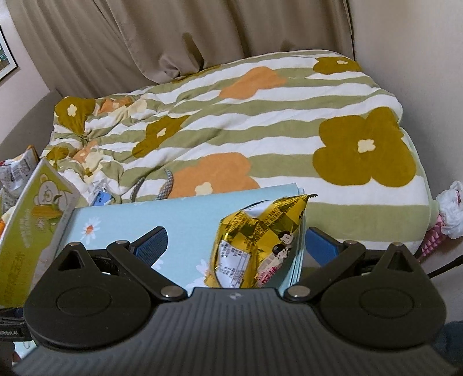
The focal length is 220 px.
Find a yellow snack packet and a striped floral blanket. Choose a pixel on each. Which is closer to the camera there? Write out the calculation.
Yellow snack packet: at (260, 240), depth ≈ 15.8 cm
Striped floral blanket: at (246, 121), depth ≈ 66.9 cm
Compare the depths: 15.8 < 66.9
Closer to the camera: yellow snack packet
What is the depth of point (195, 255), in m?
0.22
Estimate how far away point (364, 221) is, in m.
0.36
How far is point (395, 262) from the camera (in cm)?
7.0
